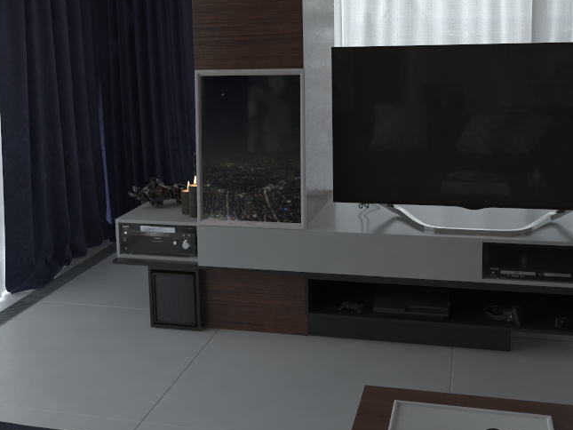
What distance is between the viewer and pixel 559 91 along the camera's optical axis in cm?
327

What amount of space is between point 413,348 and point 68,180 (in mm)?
2380

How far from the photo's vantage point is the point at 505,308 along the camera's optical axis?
3.49 m

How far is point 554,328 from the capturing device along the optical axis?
3331 millimetres

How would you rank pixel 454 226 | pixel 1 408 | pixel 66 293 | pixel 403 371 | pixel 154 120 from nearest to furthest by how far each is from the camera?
pixel 1 408
pixel 403 371
pixel 454 226
pixel 66 293
pixel 154 120

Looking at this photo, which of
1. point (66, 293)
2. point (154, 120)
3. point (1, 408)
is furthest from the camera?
point (154, 120)

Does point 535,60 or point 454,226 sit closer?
point 535,60

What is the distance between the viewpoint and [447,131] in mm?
3411

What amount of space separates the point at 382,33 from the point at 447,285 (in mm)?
1954

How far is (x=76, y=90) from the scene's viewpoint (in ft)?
15.6

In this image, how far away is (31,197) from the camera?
429 centimetres

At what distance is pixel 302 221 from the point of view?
3.44 meters

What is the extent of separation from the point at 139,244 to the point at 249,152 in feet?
2.38

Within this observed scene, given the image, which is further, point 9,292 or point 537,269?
point 9,292

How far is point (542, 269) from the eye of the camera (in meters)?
3.26

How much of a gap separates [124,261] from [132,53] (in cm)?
184

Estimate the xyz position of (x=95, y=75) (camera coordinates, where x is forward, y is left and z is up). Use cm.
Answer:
(505, 125, 91)

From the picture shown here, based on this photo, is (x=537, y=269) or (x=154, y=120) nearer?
(x=537, y=269)

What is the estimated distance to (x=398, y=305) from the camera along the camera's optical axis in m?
3.46

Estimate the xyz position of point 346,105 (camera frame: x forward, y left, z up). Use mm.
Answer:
(3485, -265, 490)

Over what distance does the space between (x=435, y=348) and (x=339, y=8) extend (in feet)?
7.31

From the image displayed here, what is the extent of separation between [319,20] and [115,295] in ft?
5.89

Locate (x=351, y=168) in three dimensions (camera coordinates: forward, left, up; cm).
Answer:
(355, -29, 21)
